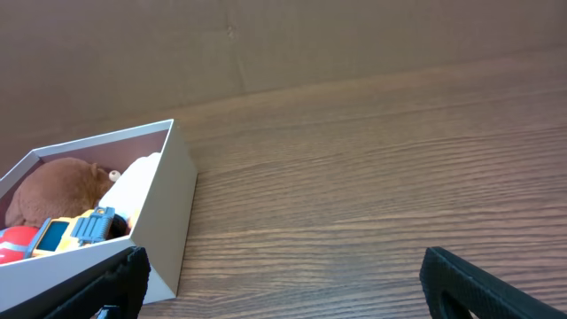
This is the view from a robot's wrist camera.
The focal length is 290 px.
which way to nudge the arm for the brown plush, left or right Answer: Relative to my fingers, the brown plush is on my left.
